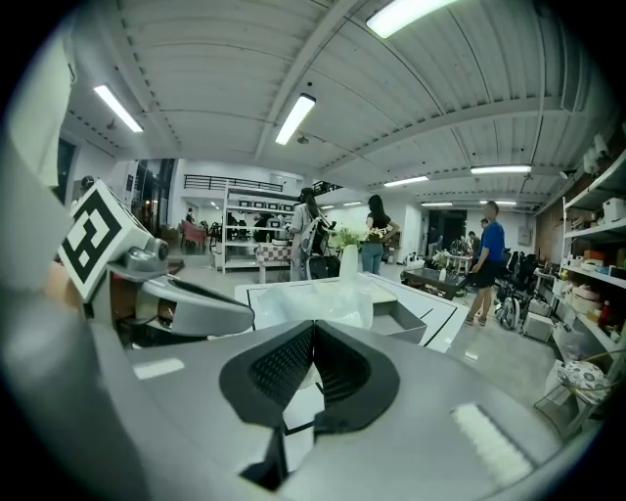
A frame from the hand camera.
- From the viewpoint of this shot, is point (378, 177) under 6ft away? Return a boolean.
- False
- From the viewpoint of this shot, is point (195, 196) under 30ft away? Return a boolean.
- True
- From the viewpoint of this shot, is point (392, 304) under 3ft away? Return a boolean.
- True
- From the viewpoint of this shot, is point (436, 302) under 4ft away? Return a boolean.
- True
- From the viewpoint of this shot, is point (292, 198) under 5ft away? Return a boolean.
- False
